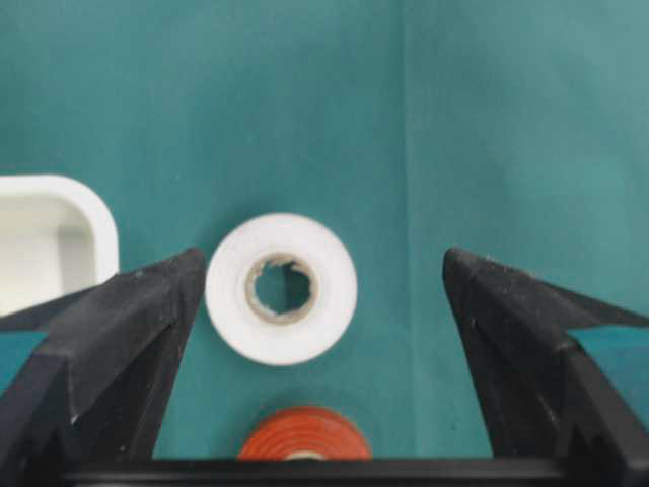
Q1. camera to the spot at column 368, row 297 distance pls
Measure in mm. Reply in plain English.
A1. Measured from the camera, the spot at column 368, row 297 is 345 millimeters away.

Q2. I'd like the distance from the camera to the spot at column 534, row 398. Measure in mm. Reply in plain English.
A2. In this image, the depth of the spot at column 534, row 398 is roughly 129 millimeters.

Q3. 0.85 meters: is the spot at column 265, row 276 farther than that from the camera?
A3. No.

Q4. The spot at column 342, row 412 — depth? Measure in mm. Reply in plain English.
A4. Looking through the camera, the spot at column 342, row 412 is about 345 millimeters away.

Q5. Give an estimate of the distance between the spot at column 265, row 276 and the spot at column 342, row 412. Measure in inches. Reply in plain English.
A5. Measured in 3D, the distance from the spot at column 265, row 276 to the spot at column 342, row 412 is 3.3 inches.

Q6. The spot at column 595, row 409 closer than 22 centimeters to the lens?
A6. Yes.

